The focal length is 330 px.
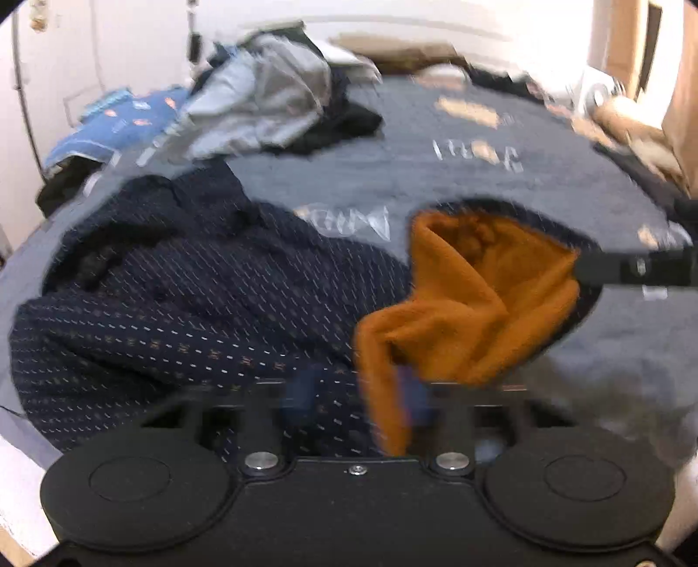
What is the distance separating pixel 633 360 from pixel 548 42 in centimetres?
202.8

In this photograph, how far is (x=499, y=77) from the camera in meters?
1.151

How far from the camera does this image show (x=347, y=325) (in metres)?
0.220

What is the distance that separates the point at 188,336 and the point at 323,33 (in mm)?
1758

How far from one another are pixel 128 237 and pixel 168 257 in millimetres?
43

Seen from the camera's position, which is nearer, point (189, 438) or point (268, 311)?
point (189, 438)

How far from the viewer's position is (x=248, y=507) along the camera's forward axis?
4.6 cm

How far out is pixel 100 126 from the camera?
0.601 meters

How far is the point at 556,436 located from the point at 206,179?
43.0cm

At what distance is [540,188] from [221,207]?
47.4 cm

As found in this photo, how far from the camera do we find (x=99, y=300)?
0.556 ft

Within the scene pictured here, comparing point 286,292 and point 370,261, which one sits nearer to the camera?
point 286,292

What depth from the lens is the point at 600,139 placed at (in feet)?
2.609

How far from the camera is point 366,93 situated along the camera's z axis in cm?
89.0

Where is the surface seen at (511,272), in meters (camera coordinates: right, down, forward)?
(0.093, -0.010, 0.184)

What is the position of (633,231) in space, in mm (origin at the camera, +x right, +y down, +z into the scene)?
(449, -93, 384)

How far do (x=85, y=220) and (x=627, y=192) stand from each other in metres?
0.875

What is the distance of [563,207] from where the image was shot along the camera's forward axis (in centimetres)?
41.9

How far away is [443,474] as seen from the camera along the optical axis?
0.056m

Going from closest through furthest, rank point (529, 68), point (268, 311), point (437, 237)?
point (437, 237) < point (268, 311) < point (529, 68)

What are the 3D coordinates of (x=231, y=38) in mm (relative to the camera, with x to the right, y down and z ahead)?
(-707, -1399, 1318)

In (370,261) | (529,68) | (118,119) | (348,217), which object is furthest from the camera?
(529,68)

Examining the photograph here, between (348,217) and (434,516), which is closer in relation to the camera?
(434,516)
